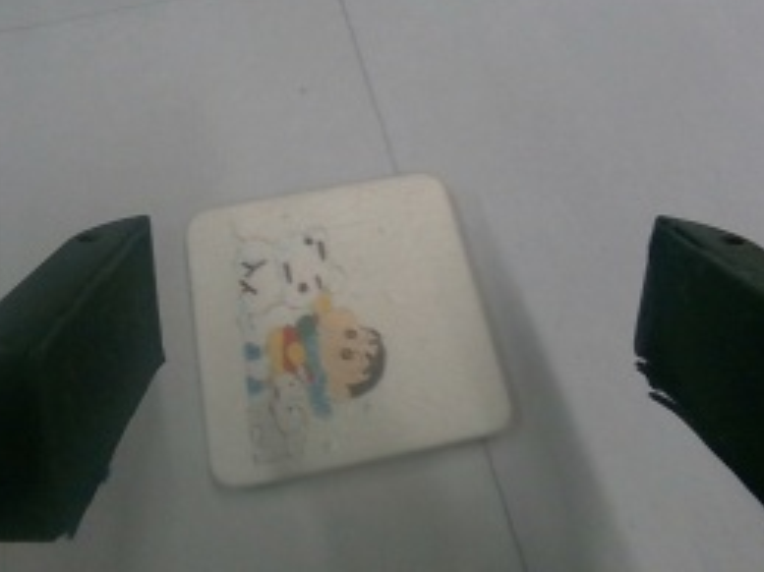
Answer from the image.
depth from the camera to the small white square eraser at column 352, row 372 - 123 mm.
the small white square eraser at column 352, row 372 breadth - 56 mm.
